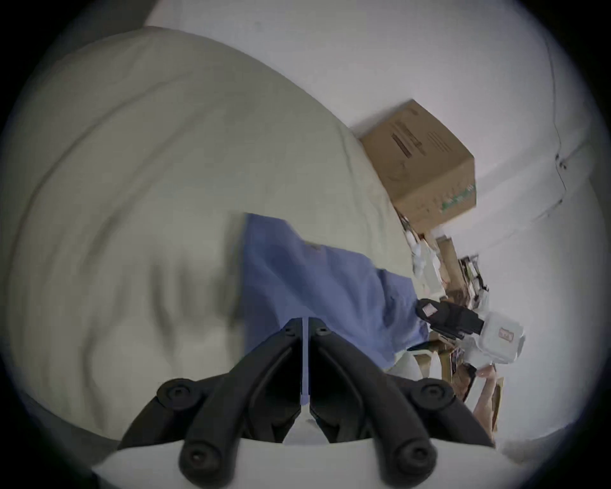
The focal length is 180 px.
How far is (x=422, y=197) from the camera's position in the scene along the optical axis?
0.745 metres

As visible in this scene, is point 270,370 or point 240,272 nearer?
point 270,370

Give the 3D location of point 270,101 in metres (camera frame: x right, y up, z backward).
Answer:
(-0.089, 0.369, -0.363)

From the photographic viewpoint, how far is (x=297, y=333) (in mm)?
87

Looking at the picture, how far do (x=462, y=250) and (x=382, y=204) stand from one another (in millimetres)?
1871

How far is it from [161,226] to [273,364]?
13.3cm

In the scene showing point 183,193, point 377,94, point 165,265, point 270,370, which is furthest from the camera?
point 377,94

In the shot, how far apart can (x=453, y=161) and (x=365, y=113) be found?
61.5 centimetres

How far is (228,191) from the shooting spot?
17.7 cm

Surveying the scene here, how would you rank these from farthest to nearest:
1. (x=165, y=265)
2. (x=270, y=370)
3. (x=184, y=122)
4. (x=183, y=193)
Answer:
(x=184, y=122), (x=183, y=193), (x=165, y=265), (x=270, y=370)

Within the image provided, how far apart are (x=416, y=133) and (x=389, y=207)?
0.540m

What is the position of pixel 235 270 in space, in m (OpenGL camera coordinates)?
(-0.063, -0.022, -0.151)

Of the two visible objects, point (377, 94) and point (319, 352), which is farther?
point (377, 94)

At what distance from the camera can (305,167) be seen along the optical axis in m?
0.315

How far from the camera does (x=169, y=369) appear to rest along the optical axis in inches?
3.18

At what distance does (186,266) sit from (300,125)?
0.443 m

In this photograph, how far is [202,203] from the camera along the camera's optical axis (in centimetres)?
15.1

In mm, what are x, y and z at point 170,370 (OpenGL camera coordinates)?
(-93, -86, -81)

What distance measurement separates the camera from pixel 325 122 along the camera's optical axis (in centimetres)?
60.7

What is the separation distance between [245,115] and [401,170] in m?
0.829

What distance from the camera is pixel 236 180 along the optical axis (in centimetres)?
19.1

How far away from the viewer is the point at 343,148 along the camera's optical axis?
58.9 cm

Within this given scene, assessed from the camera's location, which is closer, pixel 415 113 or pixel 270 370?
pixel 270 370
